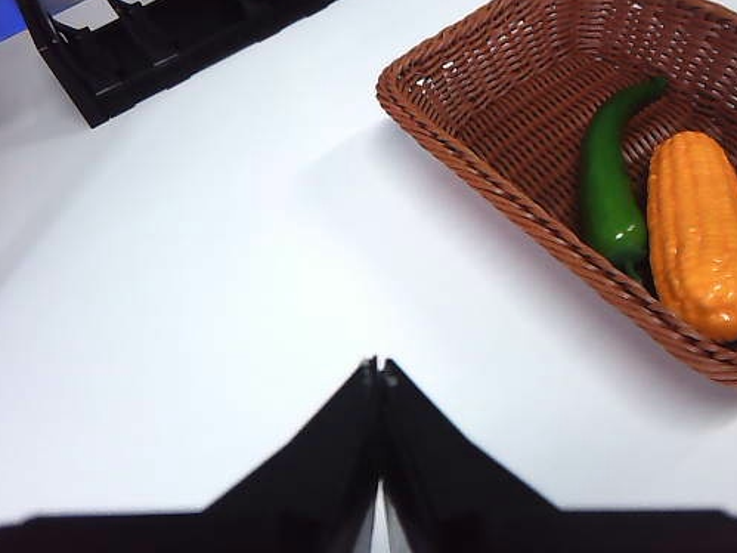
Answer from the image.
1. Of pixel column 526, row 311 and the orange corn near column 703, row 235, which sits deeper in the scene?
pixel column 526, row 311
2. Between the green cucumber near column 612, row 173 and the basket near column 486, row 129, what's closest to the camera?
green cucumber
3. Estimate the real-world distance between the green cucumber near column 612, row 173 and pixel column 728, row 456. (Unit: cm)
15
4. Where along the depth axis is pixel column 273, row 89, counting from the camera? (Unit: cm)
56
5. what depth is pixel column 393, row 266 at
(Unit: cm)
42
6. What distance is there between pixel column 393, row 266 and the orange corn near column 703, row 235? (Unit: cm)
18
